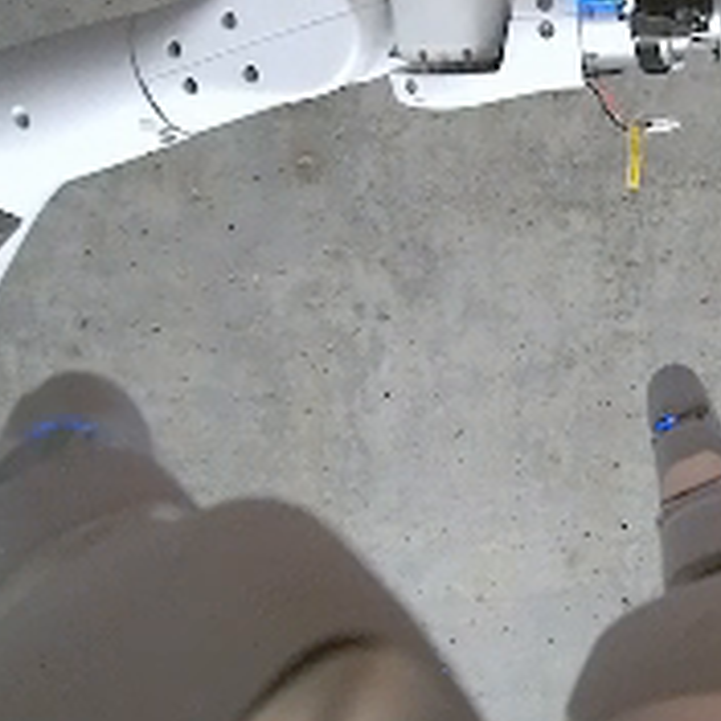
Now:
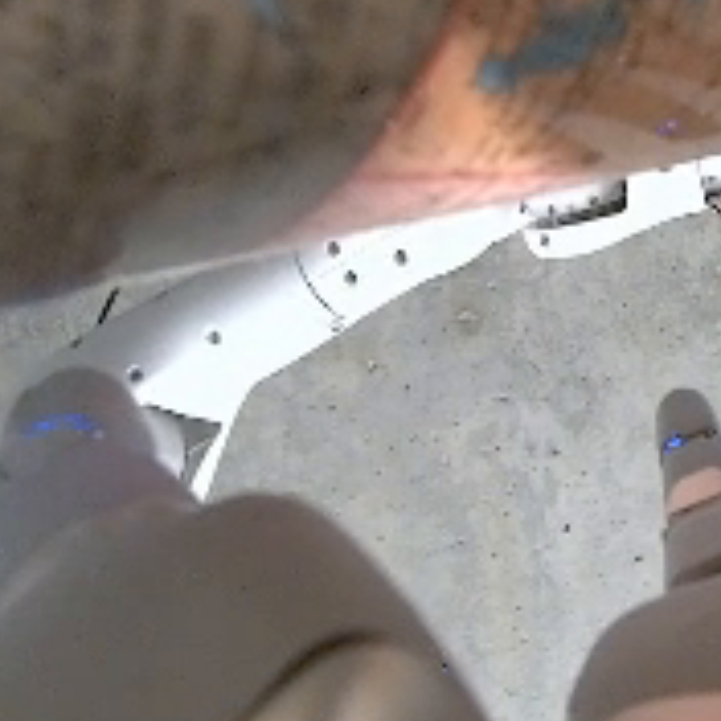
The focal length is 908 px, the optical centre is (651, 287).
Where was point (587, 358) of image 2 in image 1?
[431, 226]
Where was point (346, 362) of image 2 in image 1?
[166, 186]
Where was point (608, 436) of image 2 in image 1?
[442, 308]
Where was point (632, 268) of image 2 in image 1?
[491, 142]
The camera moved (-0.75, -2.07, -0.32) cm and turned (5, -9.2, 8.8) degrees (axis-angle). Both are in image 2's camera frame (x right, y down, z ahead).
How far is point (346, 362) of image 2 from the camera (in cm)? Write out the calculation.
Match in image 1: (166, 186)
Lens distortion: small, but non-square pixels can throw off triangulation
Depth ~ 94.6 cm
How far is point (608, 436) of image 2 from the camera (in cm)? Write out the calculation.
Match in image 1: (442, 308)
Lens distortion: small, but non-square pixels can throw off triangulation
Depth ~ 94.7 cm
